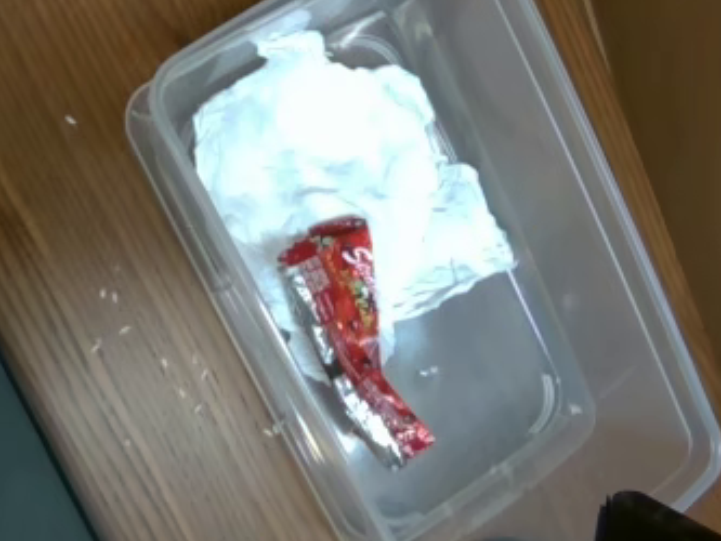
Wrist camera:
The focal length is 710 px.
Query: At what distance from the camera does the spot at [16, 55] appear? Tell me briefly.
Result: Close to 13.4 in.
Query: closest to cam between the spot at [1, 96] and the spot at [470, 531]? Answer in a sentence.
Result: The spot at [1, 96] sits closer.
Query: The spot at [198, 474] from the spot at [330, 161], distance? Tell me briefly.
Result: roughly 7.5 in
